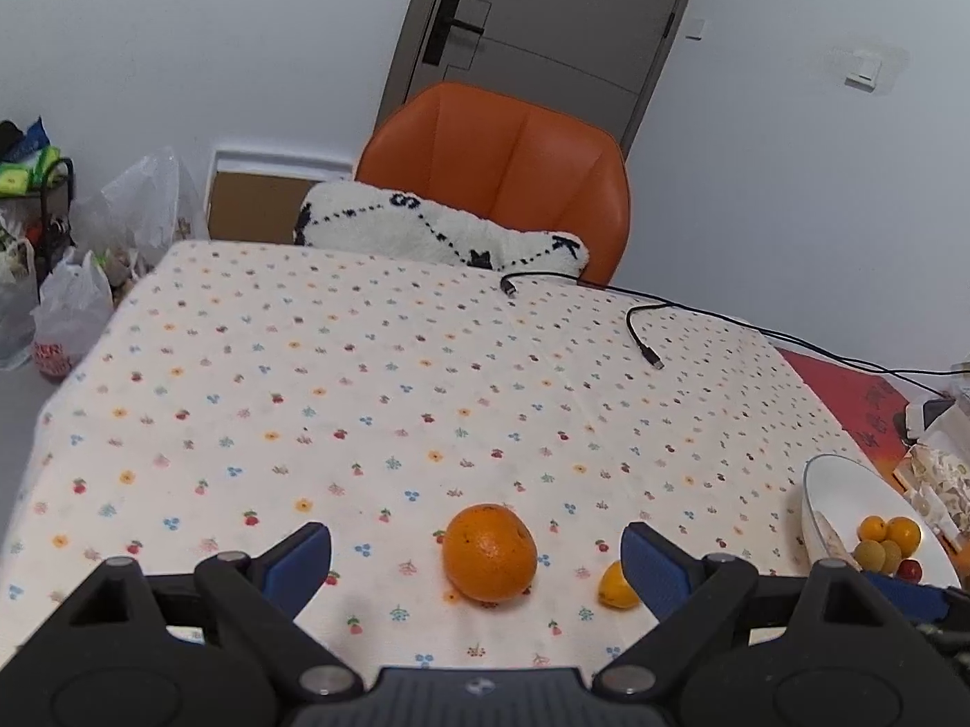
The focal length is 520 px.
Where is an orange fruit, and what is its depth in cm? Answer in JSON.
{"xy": [489, 552], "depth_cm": 19.9}
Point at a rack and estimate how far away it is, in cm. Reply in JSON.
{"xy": [54, 244], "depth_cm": 112.5}
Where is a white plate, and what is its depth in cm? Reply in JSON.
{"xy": [838, 487], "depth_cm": 34.4}
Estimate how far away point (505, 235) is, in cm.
81.0
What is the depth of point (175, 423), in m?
0.234
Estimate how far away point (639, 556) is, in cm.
12.8
